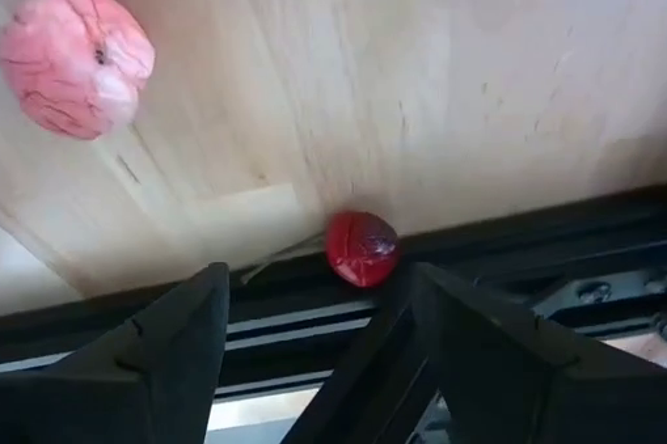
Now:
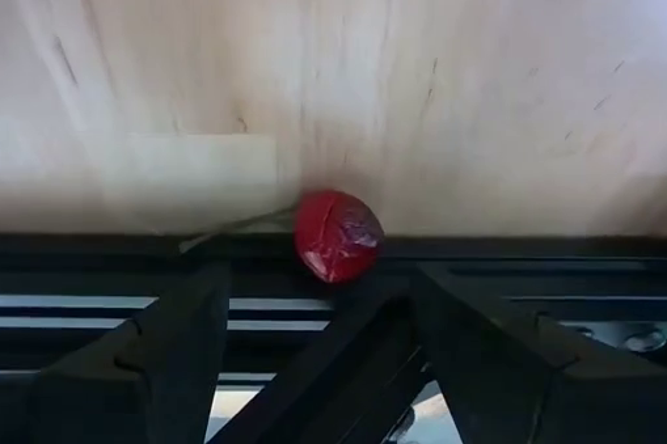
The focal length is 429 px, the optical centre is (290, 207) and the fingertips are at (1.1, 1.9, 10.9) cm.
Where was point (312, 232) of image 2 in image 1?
[338, 249]
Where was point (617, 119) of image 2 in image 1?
[576, 102]
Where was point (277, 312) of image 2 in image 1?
[327, 318]
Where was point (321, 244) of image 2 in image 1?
[347, 258]
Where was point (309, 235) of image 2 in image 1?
[337, 252]
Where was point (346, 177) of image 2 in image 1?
[357, 198]
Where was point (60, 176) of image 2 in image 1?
[141, 245]
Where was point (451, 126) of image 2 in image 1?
[431, 141]
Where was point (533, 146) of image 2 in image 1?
[510, 138]
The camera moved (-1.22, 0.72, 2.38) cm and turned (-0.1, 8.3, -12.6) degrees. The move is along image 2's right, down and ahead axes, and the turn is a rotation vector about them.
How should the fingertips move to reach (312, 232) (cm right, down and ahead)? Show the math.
In image 1: (338, 249)
Lens distortion: small
Without the rotation = (338, 249) rotated by (0.1, -8.3, 12.6) degrees = (266, 251)
Disparity in x = 266 - 312 = -46 px
Pixels from centre = 266 - 290 = -24 px
Depth = (focal length * move right - pixels from centre * move ahead) / disparity = (429 * (-1.22) - (-24) * 2.38) / (-46) = (-523.38 - (-57.12)) / (-46) = -466.26 / (-46) = 10.1 cm
Right of the camera = (x - centre x) * depth / focal length = (312 - 290) * 10.1 / 429 = 0.5 cm
Down from the camera = (y - centre y) * depth / focal length = (232 - 207) * 10.1 / 429 = 0.6 cm
Offset = (right, down, depth) - fingertips = (0.5, 0.6, 10.1) - (1.1, 1.9, 10.9) = (-0.6, -1.3, -0.8) cm
Would the fingertips close on that exact spot? maybe
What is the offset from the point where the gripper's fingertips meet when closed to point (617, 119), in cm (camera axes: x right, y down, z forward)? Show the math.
In image 1: (576, 102)
Lens distortion: small
Without the rotation = (576, 102) rotated by (0.1, -8.3, 12.6) degrees = (508, 163)
Disparity in x = 508 - 617 = -109 px
Pixels from centre = 508 - 290 = 218 px
Depth = (focal length * move right - pixels from centre * move ahead) / disparity = (429 * (-1.22) - 218 * 2.38) / (-109) = (-523.38 - 518.84) / (-109) = -1042.22 / (-109) = 9.6 cm
Right of the camera = (x - centre x) * depth / focal length = (617 - 290) * 9.6 / 429 = 7.3 cm
Down from the camera = (y - centre y) * depth / focal length = (119 - 207) * 9.6 / 429 = -2.0 cm
Offset = (right, down, depth) - fingertips = (7.3, -2.0, 9.6) - (1.1, 1.9, 10.9) = (6.2, -3.9, -1.3) cm
Would the fingertips close on that exact spot? no
